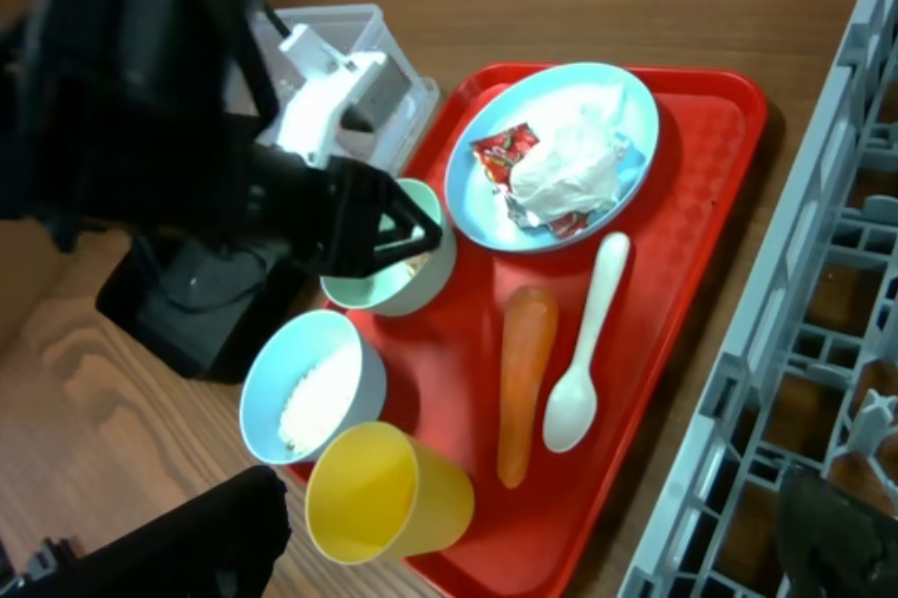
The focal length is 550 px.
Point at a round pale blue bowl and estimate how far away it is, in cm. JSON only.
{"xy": [476, 206], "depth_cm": 46.1}
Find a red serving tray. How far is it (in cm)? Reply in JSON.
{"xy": [513, 558], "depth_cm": 32.7}
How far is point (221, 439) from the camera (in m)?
0.481
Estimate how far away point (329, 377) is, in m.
0.448
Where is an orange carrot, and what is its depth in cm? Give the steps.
Location: (531, 312)
Opposite edges: (507, 486), (535, 288)
Size in the image = √((535 - 507)² + (486 - 288)²) = 200 px
Real size ≈ 12.7 cm
Depth = focal length × real size / size in the image = 550 × 12.7 / 200 = 34.9 cm
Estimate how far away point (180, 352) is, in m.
0.559
